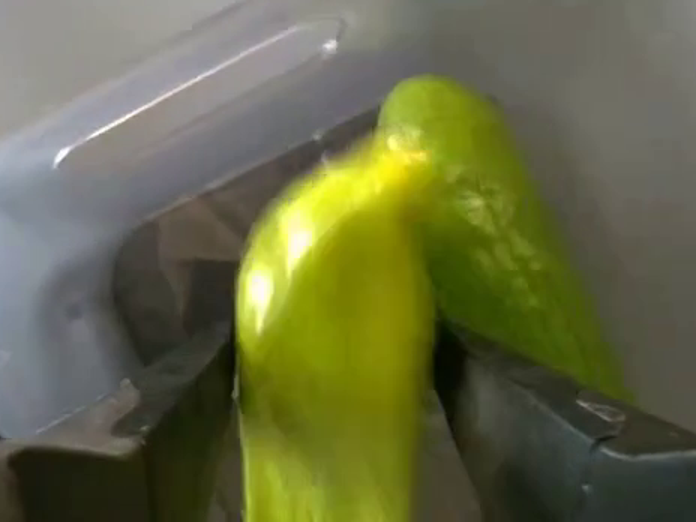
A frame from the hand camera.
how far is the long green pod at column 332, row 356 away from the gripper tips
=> About 20 mm
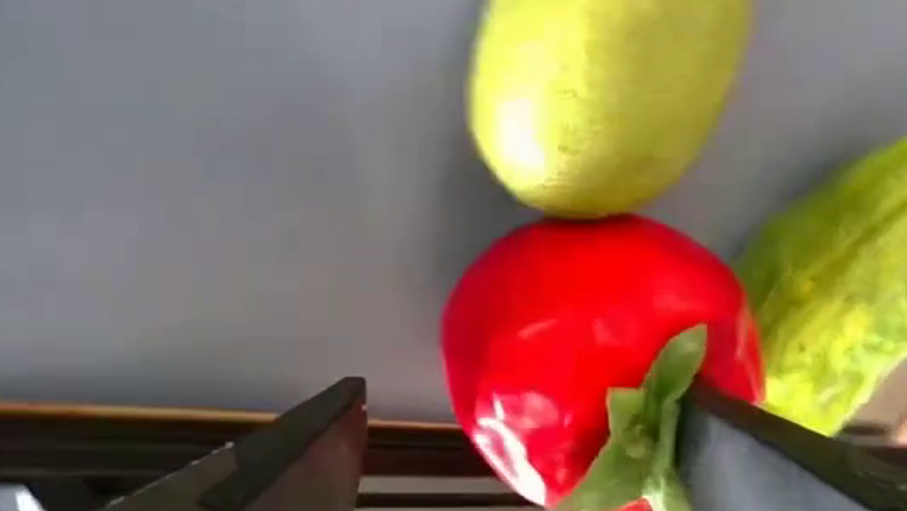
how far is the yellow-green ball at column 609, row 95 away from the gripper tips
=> About 58 mm
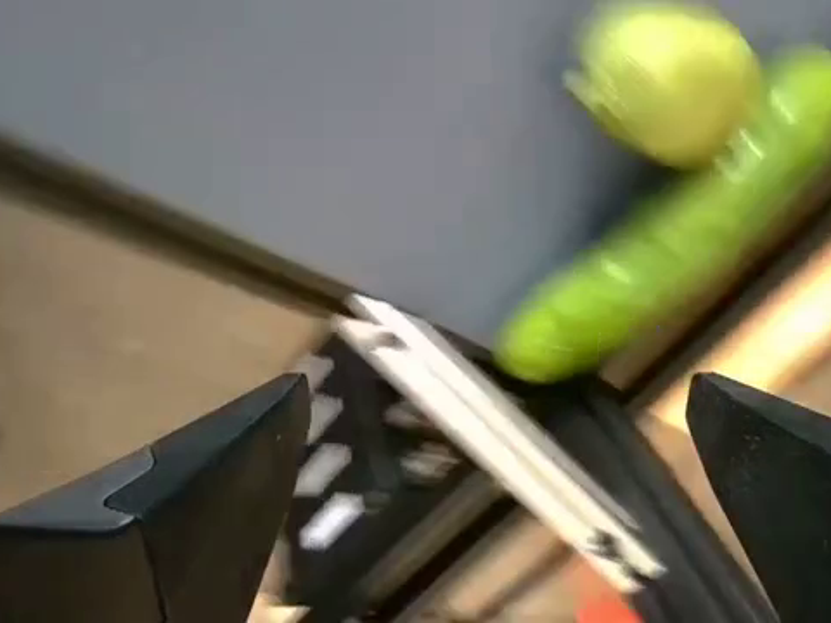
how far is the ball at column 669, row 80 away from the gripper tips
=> About 124 mm
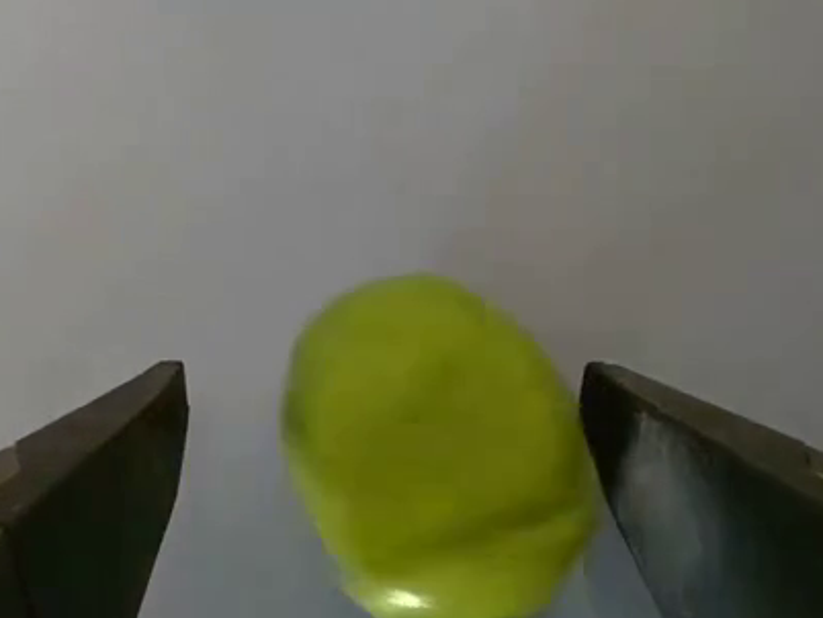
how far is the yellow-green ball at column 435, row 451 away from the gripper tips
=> About 16 mm
